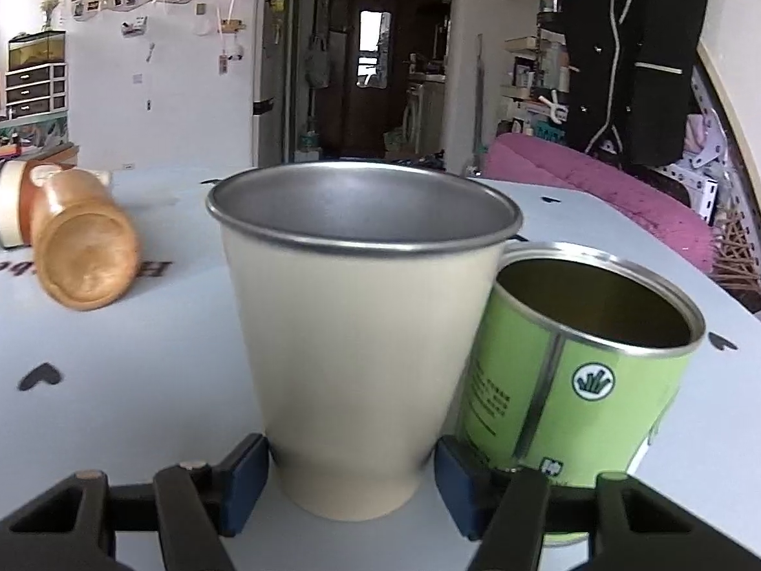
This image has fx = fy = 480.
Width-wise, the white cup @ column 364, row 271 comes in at fifty-six millimetres.
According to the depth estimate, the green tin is one hundred millimetres from the camera.
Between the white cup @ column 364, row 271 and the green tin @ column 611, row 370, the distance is sixty-three millimetres.
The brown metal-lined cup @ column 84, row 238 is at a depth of two hundred forty-seven millimetres.
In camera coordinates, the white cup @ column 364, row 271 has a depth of eighty-seven millimetres.
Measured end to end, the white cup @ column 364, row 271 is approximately eighty-seven millimetres.
